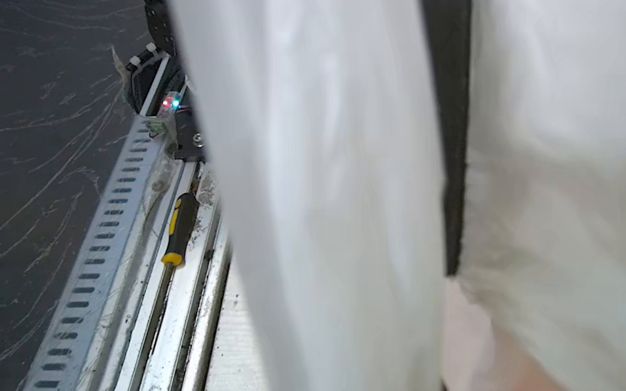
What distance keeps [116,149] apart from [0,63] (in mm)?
225

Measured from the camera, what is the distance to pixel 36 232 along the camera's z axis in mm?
447

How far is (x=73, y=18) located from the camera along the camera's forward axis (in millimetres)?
605

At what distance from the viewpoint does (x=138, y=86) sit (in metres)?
0.509

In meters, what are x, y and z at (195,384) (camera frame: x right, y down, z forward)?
(-0.082, 0.127, 0.354)

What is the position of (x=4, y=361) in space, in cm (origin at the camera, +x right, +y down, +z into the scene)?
(-23.2, 11.5, 39.3)

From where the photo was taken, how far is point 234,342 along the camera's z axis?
1.194ft

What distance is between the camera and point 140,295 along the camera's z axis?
1.297ft

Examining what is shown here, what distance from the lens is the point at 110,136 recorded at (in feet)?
1.609

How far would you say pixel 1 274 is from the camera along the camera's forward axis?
43.2 cm

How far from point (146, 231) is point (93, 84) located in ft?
0.695

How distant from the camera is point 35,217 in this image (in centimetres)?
45.5

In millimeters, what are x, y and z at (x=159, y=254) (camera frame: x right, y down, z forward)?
(-127, 44, 408)

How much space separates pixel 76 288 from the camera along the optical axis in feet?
1.347
